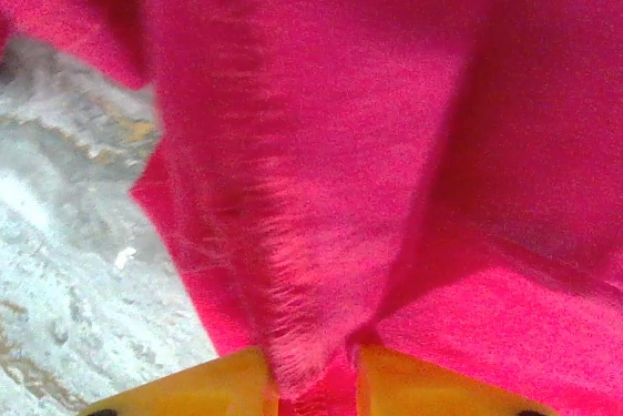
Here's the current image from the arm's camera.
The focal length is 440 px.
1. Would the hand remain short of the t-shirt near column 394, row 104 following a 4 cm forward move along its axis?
Nope.
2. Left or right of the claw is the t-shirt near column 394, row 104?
Right, I think.
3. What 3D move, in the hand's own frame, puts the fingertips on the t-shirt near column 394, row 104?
Move the gripper 1.6 cm right, 5.2 cm up and 2.0 cm forward.
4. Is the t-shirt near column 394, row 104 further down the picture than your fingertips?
Nope.
